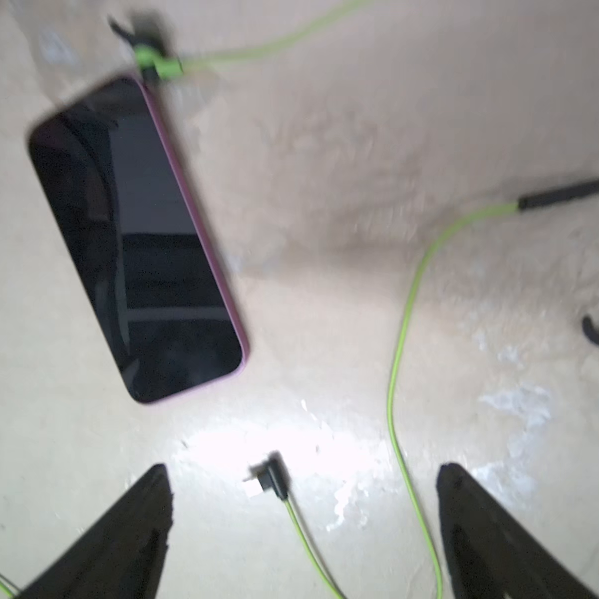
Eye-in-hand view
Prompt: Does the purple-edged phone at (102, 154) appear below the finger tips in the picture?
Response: no

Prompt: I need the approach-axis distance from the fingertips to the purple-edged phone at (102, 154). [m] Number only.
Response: 0.119

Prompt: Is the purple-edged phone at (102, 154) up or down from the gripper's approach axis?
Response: up

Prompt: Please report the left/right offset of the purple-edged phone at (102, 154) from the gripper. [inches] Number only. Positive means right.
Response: -4.1

